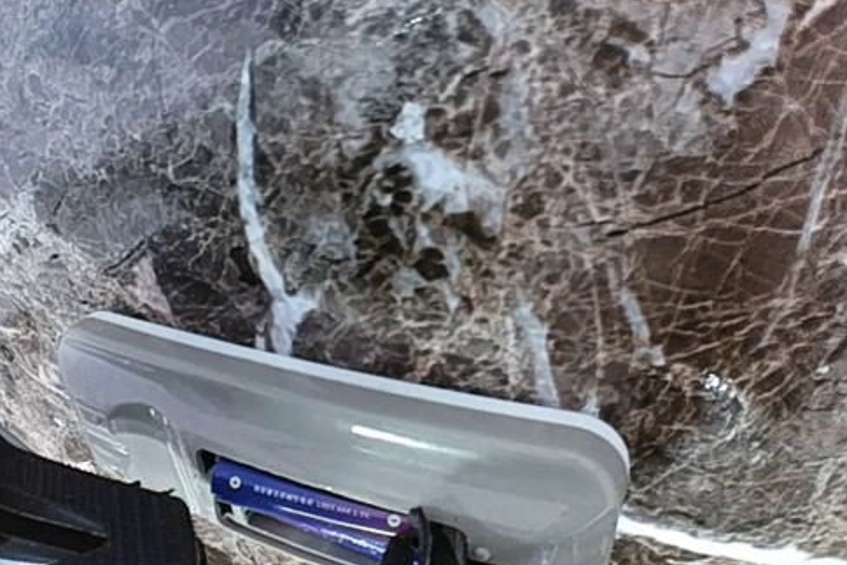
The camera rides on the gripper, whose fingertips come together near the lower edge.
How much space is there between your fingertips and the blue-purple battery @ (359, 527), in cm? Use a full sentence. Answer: Right now, the blue-purple battery @ (359, 527) is 1.2 centimetres from the gripper tips.
